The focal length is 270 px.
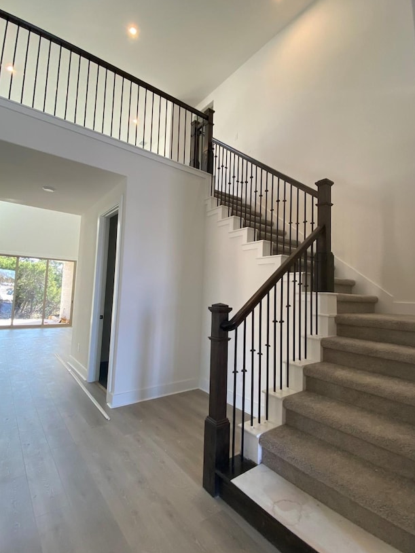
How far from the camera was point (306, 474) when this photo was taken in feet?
5.26

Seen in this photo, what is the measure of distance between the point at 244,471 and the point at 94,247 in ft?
12.3

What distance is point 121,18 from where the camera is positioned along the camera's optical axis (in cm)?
455

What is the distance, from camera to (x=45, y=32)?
2.78 meters

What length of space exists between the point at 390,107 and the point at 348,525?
4029mm

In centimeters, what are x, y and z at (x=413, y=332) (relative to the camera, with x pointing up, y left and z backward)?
(-43, -159, -208)

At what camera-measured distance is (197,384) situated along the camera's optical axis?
3789 mm

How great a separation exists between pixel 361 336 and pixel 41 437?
299cm

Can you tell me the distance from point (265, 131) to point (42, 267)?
8.55 meters

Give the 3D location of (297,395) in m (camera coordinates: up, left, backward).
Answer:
(-0.92, -0.69, -2.07)

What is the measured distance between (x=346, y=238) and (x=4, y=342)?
7.61 m

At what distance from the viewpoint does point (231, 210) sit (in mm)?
3860

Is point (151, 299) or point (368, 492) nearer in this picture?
point (368, 492)

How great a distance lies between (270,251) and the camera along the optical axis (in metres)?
3.13

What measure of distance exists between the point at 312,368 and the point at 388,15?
4.32 m

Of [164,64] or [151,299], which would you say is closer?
[151,299]

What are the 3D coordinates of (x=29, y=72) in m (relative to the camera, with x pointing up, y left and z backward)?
(4.59, 4.01, -5.94)

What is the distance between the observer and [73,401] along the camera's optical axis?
125 inches

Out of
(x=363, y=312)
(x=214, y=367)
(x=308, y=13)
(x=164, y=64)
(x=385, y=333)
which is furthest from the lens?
(x=164, y=64)

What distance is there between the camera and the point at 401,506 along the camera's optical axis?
128 cm

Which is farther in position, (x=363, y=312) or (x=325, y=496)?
(x=363, y=312)

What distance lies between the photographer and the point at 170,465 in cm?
209

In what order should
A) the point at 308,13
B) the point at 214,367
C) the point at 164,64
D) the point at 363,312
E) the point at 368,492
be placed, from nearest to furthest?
the point at 368,492, the point at 214,367, the point at 363,312, the point at 308,13, the point at 164,64
